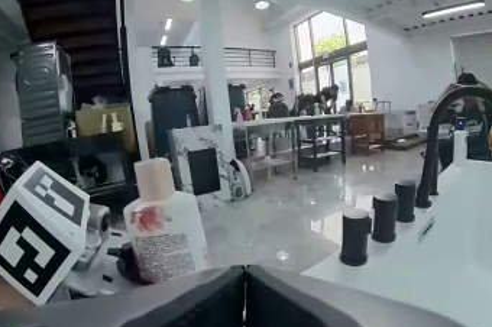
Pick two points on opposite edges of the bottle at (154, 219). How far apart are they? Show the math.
Physical size ≈ 6.2 cm
Edges: (126, 227), (198, 209)
Size in pixels = √((198 − 126)² + (227 − 209)²) = 74 px
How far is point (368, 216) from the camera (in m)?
0.31
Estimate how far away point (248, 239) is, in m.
1.60
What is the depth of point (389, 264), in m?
0.31
